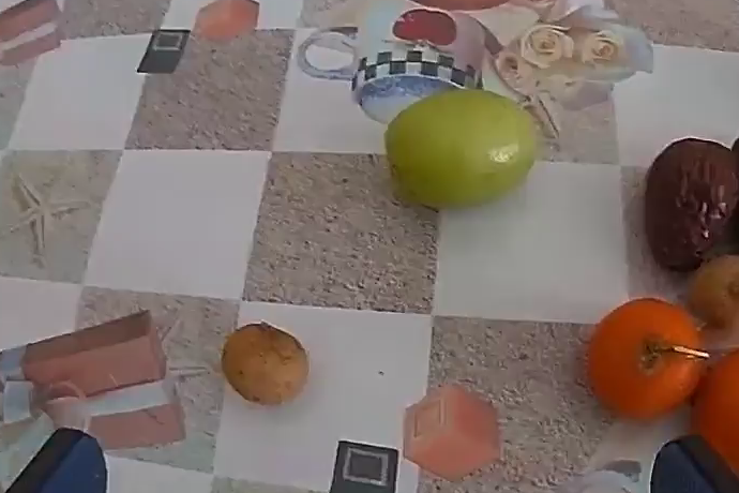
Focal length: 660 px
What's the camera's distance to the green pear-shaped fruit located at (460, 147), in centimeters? 20.7 cm
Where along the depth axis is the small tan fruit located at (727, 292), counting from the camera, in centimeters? 18.8 cm
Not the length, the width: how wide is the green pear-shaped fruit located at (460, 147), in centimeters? 5.1 cm
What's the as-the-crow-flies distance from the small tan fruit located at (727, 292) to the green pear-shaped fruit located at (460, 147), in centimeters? 9.9 cm
